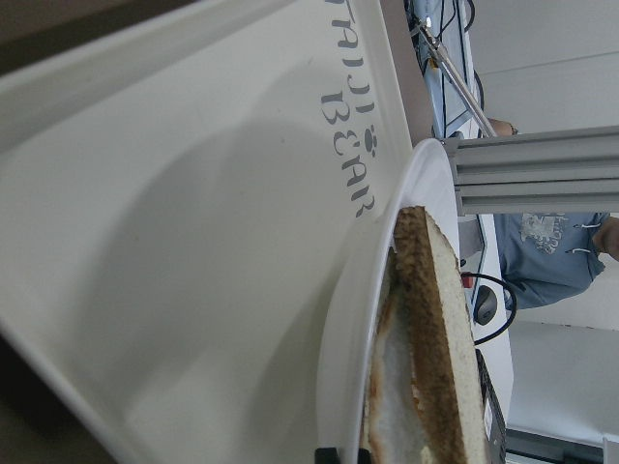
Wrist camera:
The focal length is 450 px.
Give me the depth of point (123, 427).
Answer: Its depth is about 13.9 cm.
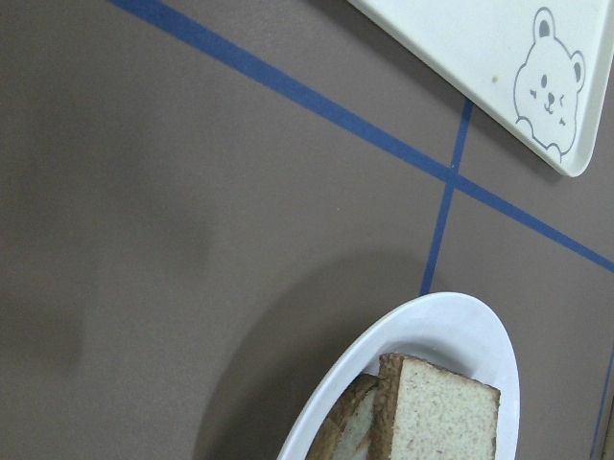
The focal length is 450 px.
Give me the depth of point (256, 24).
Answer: Its depth is about 20.2 cm.
